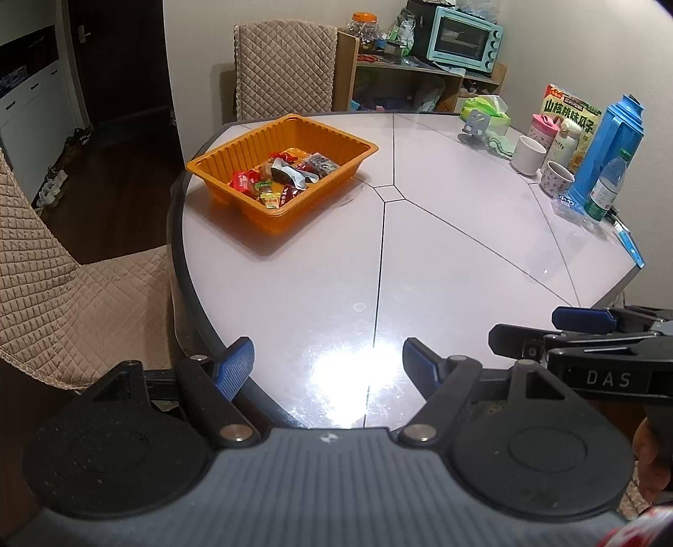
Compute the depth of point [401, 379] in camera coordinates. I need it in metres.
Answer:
0.338 m from the camera.
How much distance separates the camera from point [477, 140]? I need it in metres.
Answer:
Roughly 0.791 m from the viewpoint.
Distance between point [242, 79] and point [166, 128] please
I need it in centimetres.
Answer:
Approximately 149.6 cm.
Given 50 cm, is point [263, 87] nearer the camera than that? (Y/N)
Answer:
N.
